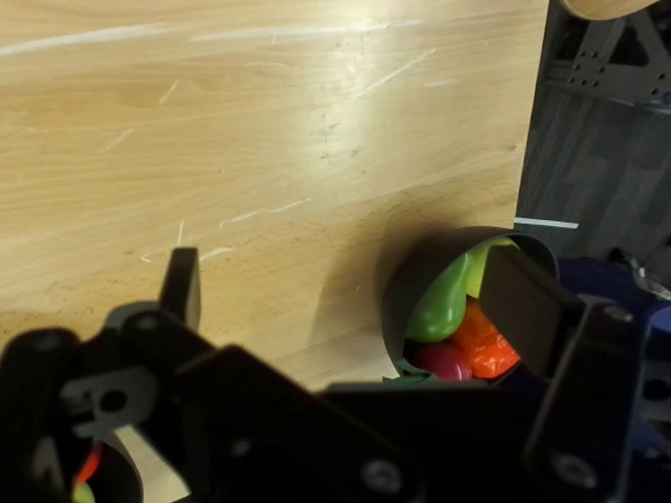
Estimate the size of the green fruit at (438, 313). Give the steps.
Actual span ≈ 7.2 cm
Endpoints: (419, 342), (467, 272)
Span in pixels = sqrt((467 - 419)^2 + (342 - 272)^2) = 85 px
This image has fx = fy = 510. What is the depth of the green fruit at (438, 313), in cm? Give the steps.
Distance from the camera = focal length * actual span / span in pixels = 510 * 7.2 / 85 = 43.2 cm
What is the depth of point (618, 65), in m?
1.437
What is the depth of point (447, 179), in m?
0.444
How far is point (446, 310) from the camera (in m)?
0.423
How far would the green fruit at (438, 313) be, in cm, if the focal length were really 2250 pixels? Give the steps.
Distance from the camera = focal length * actual span / span in pixels = 2250 * 7.2 / 85 = 190.6 cm
